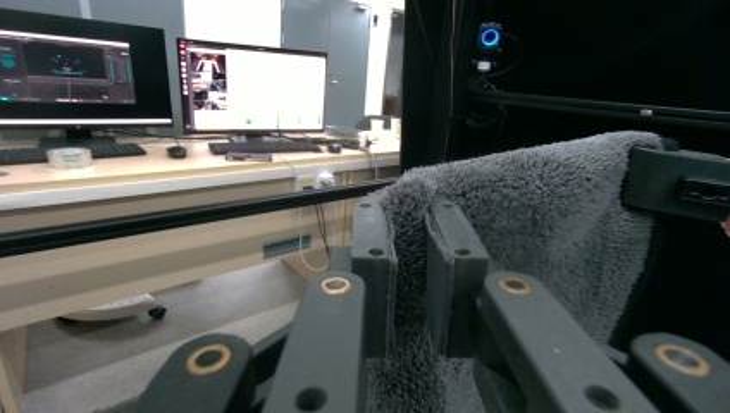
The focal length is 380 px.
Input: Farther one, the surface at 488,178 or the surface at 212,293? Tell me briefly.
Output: The surface at 212,293 is farther.
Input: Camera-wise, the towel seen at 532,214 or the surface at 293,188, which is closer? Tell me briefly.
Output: It looks like the towel seen at 532,214 is nearer.
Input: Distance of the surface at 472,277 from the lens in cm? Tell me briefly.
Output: Approximately 8 centimetres.
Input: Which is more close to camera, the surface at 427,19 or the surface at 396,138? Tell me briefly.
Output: Looks like the surface at 427,19.
